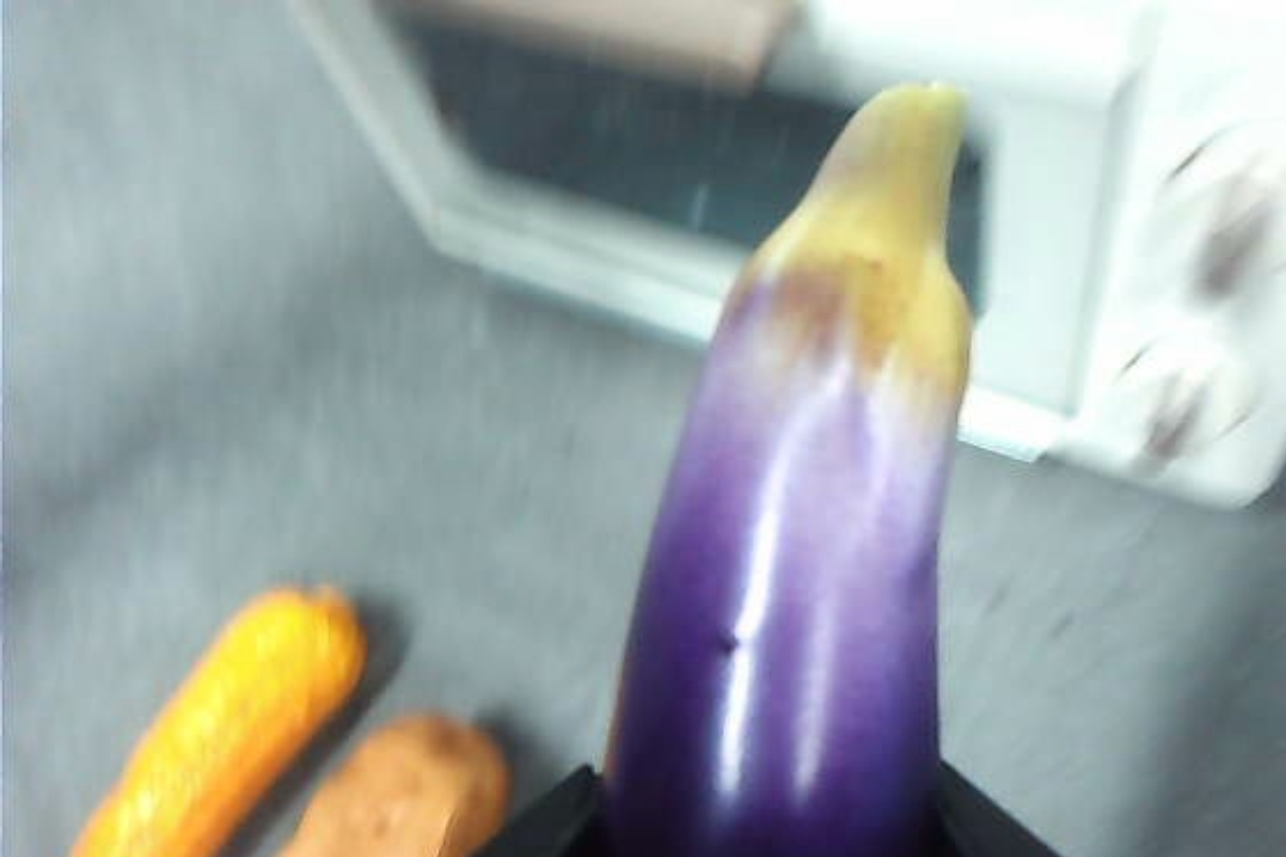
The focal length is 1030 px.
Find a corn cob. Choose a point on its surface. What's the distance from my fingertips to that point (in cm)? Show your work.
Where the fingertips would meet: pixel (761, 796), depth ~ 12.3 cm
Corn cob: pixel (214, 754), depth ~ 36.5 cm
Ahead = object depth - fingertip depth = 36.5 - 12.3 = 24.2 cm
Right of the fingertips ~ -19.0 cm
Down from the fingertips ~ 4.3 cm
Straight-line distance = sqrt(ahead**2 + right**2 + down**2) = sqrt(24.2**2 + (-19.0)**2 + 4.3**2) = 31.1 cm
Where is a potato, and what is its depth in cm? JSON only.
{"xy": [380, 842], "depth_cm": 32.5}
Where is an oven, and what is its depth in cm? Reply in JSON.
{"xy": [1103, 256], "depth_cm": 28.5}
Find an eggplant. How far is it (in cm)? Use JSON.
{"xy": [795, 690], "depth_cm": 9.2}
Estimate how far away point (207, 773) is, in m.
0.363
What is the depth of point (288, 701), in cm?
37.7
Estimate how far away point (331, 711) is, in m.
0.395
